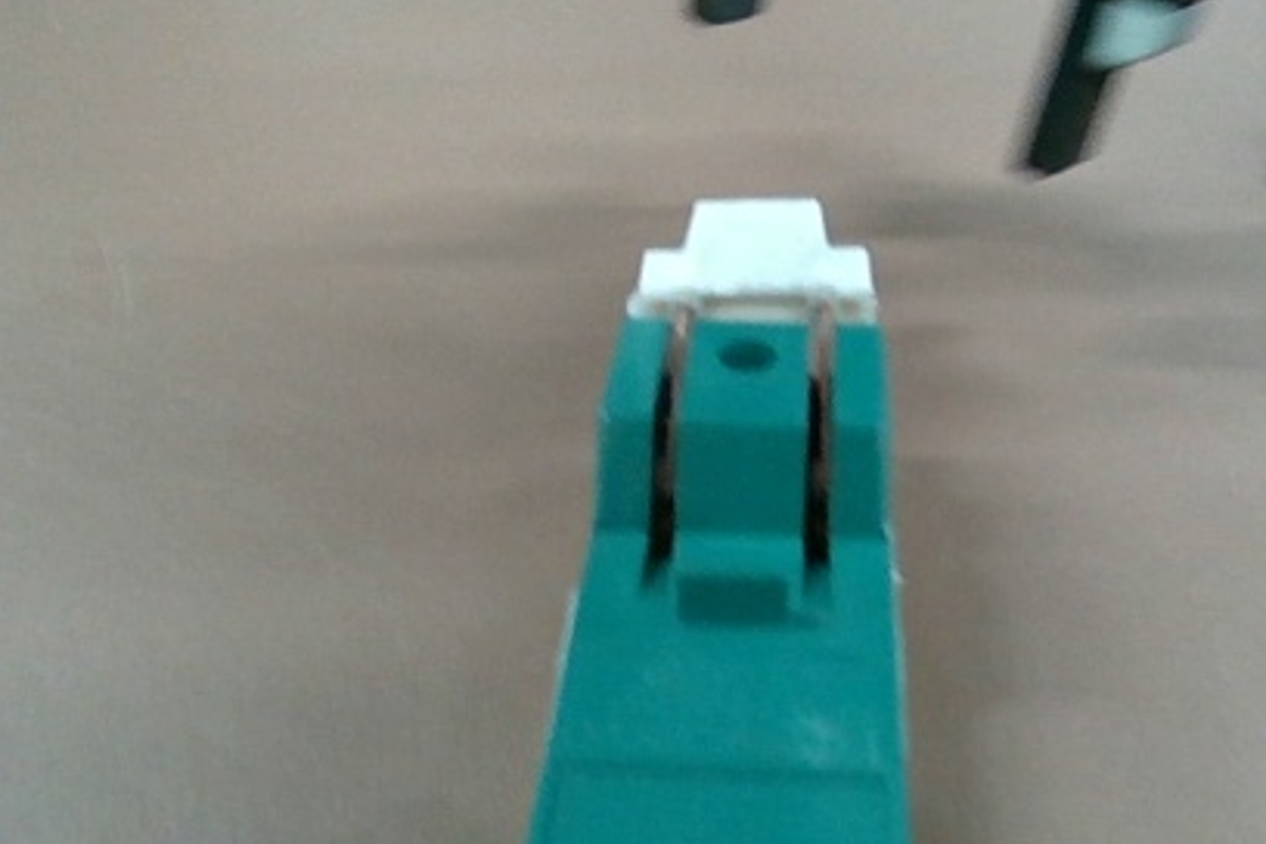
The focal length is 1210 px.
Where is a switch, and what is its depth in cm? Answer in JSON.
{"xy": [724, 721], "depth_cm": 14.5}
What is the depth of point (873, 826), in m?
0.13
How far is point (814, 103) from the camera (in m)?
0.38
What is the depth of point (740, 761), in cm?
14.0
